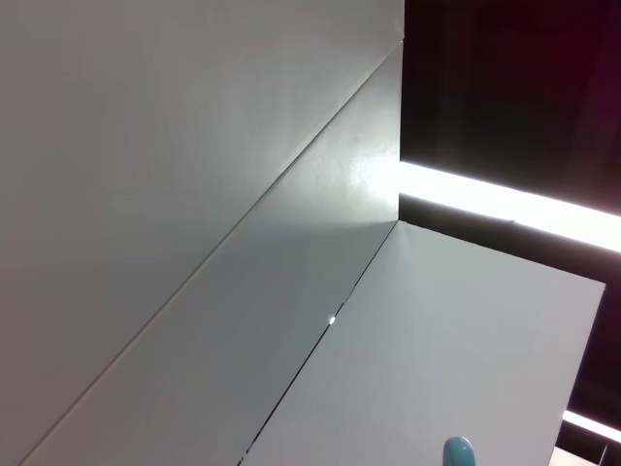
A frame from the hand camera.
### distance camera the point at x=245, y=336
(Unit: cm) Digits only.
79.8

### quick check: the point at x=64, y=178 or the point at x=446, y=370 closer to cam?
point at x=64, y=178

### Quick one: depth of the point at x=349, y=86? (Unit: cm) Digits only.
88.4

